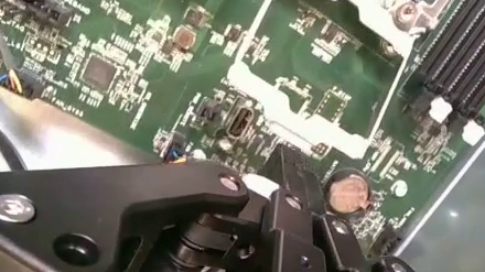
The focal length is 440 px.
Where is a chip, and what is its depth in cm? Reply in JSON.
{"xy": [99, 73], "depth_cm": 17.7}
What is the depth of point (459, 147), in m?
0.212
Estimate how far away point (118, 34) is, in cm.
17.2
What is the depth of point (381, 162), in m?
0.210
